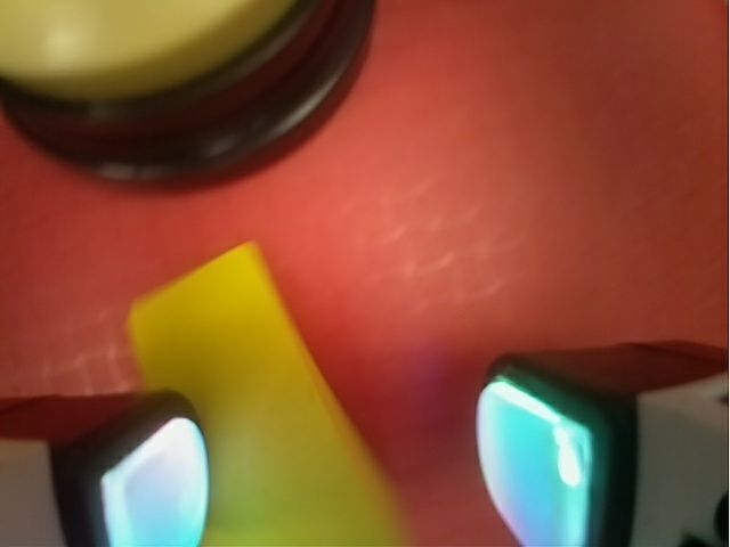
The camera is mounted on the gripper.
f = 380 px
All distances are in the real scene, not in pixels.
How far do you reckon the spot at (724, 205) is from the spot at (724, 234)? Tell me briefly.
About 0.4 in, straight-line.
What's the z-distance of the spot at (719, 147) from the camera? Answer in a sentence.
That's 4.2 in.
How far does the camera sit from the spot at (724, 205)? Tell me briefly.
Close to 4.2 in.
